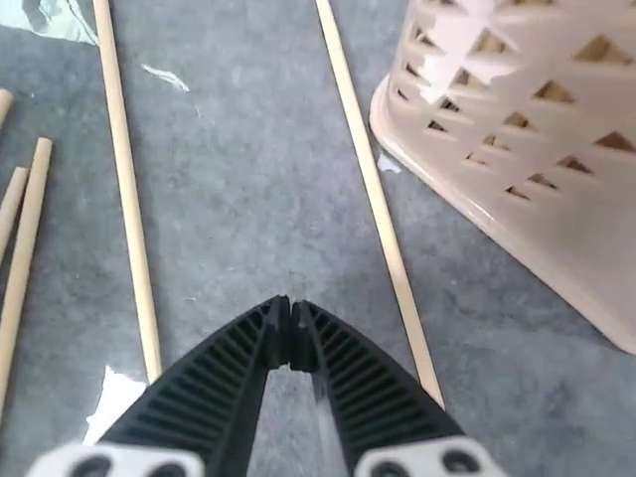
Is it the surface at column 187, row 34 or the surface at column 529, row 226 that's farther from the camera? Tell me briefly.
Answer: The surface at column 187, row 34, it's more distant.
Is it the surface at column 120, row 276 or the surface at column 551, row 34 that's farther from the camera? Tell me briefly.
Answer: The surface at column 120, row 276, it's more distant.
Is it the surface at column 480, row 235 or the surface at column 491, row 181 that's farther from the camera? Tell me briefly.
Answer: The surface at column 480, row 235, it's more distant.
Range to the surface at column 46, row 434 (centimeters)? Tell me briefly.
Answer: Estimated at 15.7 cm.
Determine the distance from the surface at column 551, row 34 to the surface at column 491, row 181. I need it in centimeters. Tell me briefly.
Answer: The distance is about 6.4 cm.
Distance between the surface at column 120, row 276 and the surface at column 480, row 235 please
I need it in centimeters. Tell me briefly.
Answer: Looks like 13.4 cm.
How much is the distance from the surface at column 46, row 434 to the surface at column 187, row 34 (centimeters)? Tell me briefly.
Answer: Around 15.7 cm.
